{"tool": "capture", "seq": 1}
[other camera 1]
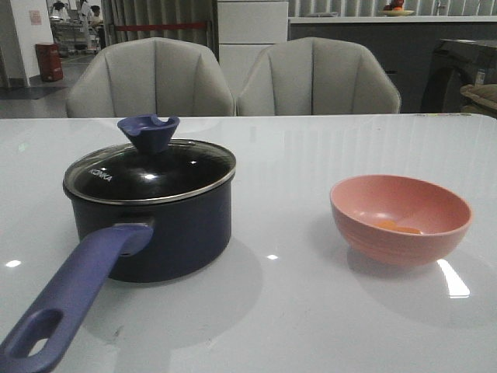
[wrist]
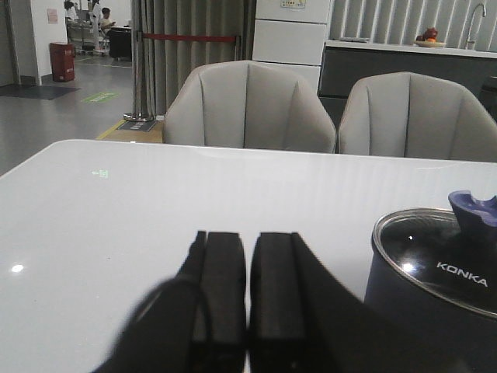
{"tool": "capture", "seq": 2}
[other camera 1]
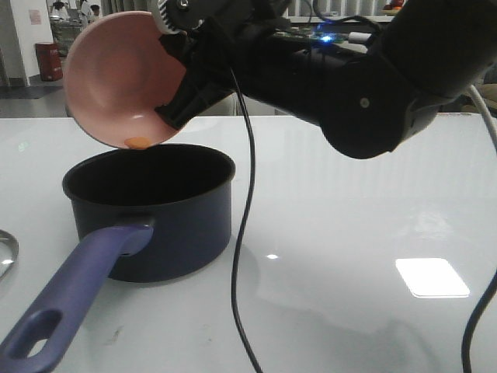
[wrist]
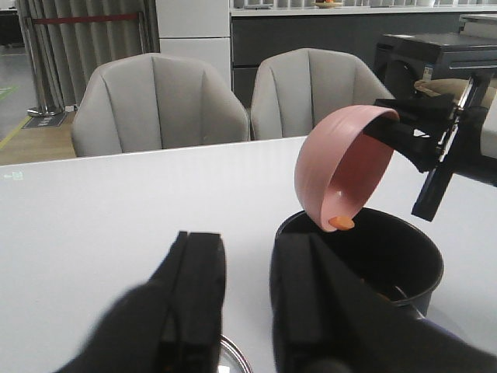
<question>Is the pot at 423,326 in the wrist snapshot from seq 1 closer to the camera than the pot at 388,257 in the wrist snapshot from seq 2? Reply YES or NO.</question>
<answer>YES</answer>
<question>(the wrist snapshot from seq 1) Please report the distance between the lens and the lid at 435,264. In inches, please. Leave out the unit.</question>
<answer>11.9</answer>
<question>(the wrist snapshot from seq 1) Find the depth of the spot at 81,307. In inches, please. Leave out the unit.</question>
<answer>14.5</answer>
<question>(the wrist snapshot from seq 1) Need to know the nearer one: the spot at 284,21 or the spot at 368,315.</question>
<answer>spot at 368,315</answer>
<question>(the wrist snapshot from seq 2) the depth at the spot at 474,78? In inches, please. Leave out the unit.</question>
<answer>13.6</answer>
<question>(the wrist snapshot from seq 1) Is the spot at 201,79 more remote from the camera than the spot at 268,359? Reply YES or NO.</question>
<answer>YES</answer>
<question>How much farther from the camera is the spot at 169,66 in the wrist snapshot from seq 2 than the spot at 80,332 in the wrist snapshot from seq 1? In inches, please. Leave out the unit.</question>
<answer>31.3</answer>
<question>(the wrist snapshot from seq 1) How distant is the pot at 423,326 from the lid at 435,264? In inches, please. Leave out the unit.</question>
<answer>1.9</answer>
